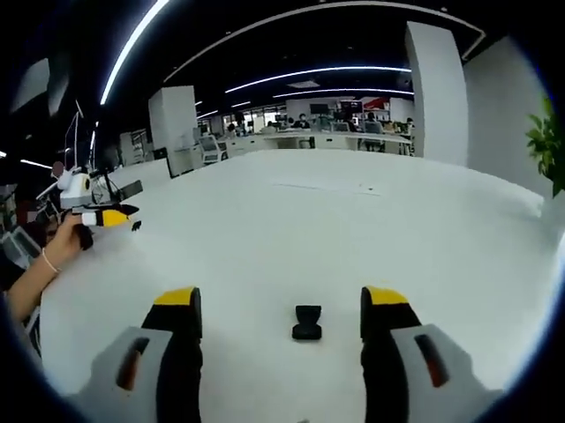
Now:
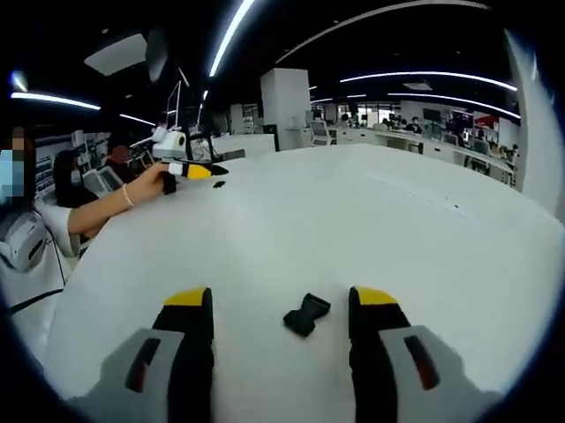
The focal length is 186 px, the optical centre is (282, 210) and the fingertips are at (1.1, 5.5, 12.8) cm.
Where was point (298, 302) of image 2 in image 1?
[292, 317]
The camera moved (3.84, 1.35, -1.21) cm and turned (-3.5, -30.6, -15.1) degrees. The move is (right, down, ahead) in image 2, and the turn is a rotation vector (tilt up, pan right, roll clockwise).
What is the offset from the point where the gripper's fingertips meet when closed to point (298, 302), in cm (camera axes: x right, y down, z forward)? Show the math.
Match in image 1: (292, 317)
Lens distortion: large, but it mostly cancels out here
Corrected for the turn = (292, 317) rotated by (3.5, 30.6, 15.1) degrees = (369, 329)
Disparity in x = 369 - 298 = 71 px
Pixels from centre = 369 - 282 = 87 px
Depth = (focal length × move right - pixels from centre × move ahead) / disparity = (186 × 3.84 - 87 × (-1.21)) / 71 = (714.24 - (-105.27)) / 71 = 819.51 / 71 = 11.5 cm
Right of the camera ≈ 1.1 cm
Down from the camera ≈ 6.3 cm
Offset = (right, down, depth) - fingertips = (1.1, 6.3, 11.5) - (1.1, 5.5, 12.8) = (0.0, 0.8, -1.3) cm
Would closing now pinch that exact spot? yes
